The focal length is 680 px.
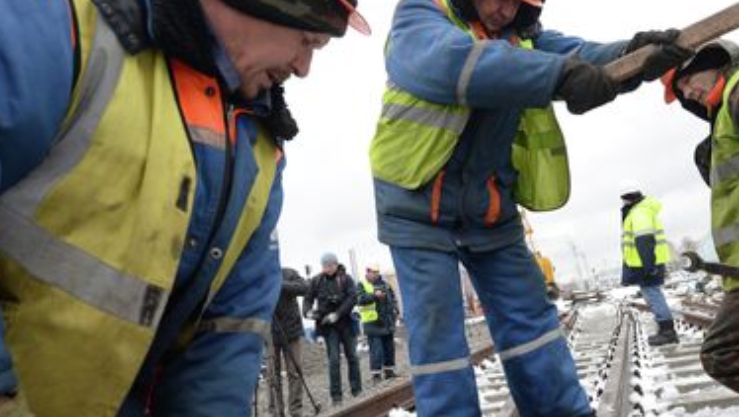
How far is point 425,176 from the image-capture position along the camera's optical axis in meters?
2.62

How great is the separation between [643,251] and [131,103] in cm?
829

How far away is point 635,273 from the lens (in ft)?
28.1

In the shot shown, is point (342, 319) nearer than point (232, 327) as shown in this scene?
No

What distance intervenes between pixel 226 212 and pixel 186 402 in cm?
44

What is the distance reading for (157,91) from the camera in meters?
1.35

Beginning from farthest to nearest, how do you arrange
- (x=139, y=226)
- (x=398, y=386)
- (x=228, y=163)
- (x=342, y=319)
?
(x=342, y=319)
(x=398, y=386)
(x=228, y=163)
(x=139, y=226)

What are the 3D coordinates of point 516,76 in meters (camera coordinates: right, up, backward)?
(0.52, 0.46, -2.33)

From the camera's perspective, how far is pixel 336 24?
159 cm

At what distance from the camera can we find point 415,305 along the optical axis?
268 centimetres

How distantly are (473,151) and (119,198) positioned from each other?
172 cm

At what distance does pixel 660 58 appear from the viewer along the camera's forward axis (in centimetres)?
247

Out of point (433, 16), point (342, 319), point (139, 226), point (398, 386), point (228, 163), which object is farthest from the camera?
point (342, 319)

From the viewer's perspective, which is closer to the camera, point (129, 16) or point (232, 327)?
point (129, 16)

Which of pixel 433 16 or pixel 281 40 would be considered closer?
pixel 281 40

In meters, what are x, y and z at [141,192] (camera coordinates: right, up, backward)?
(-0.40, 0.03, -1.27)

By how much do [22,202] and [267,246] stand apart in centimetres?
69

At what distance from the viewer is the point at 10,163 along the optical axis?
113 cm

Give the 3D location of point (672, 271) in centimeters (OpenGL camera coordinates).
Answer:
(1896, -396, -4039)

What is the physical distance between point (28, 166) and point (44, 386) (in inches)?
14.3

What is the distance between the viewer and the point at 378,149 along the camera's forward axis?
2783 millimetres

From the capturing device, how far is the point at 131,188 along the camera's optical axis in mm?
1264

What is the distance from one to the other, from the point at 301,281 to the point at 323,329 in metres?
1.27
